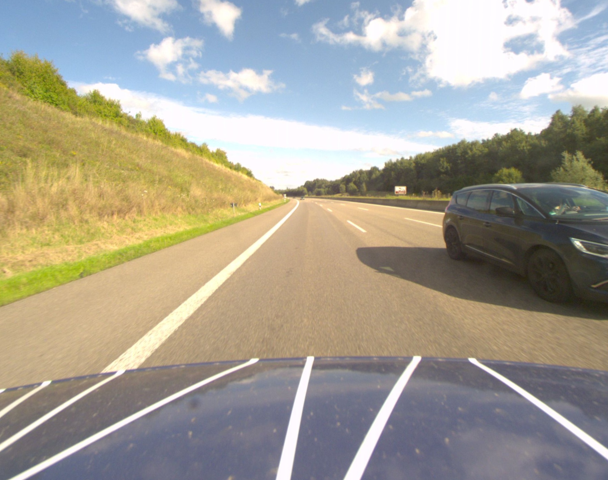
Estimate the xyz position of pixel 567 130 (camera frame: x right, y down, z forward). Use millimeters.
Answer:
(57642, -23923, 64983)

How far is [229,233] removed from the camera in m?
14.9

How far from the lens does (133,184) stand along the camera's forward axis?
20.0m

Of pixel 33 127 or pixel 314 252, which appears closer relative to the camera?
pixel 314 252

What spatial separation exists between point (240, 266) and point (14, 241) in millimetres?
6829

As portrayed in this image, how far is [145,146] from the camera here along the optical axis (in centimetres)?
3073

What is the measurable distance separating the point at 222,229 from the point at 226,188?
28428 millimetres

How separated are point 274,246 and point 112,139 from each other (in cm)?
2360

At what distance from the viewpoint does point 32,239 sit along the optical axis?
9.70 m

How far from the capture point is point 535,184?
69.1m

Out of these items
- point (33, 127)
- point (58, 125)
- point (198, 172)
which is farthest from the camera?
point (198, 172)

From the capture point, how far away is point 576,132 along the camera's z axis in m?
57.3

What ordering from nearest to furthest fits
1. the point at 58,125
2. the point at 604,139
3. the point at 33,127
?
the point at 33,127
the point at 58,125
the point at 604,139

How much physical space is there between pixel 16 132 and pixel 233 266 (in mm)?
14927

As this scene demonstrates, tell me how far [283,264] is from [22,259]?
7020 mm

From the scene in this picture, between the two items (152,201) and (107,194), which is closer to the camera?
(107,194)

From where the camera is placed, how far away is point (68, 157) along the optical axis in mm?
16703

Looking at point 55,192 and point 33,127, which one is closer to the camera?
point 55,192

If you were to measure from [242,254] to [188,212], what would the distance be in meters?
14.1

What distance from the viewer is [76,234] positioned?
1133cm

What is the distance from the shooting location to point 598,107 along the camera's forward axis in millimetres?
58187

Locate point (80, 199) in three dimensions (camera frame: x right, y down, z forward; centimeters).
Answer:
(-871, -163, 1240)

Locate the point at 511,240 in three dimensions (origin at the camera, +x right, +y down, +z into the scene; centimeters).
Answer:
(383, -1, 578)
